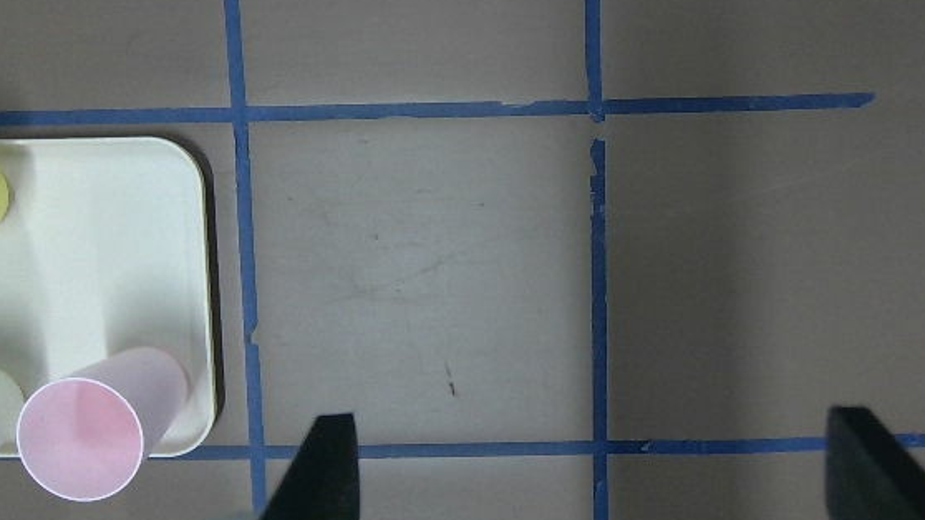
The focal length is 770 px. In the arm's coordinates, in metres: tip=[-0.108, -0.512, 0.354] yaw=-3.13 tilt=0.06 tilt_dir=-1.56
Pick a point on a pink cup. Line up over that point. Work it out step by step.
Pink cup: at (87, 429)
Going straight down, the gripper lands at: (551, 204)
Error right in the picture ≈ -0.287 m
Error up in the picture ≈ -0.125 m
Picture right, in the arm's axes = (cos(yaw), sin(yaw)) = (cos(-3.13), sin(-3.13)) = (-1.000, -0.012)
Picture up, in the arm's axes = (-sin(yaw), cos(yaw)) = (0.012, -1.000)
Move = error right × picture right + error up × picture up = -0.287 × (-1.000, -0.012) + (-0.125) × (0.012, -1.000) = (0.285, 0.128) m
Target = tip + move = (-0.108, -0.512) + (0.285, 0.128) = (0.177, -0.384) m
Distance to move = √(0.285² + 0.128²) = 0.312 m
Lined up before the move (within 0.02 m)? 0.312 ≥ 0.02, so no
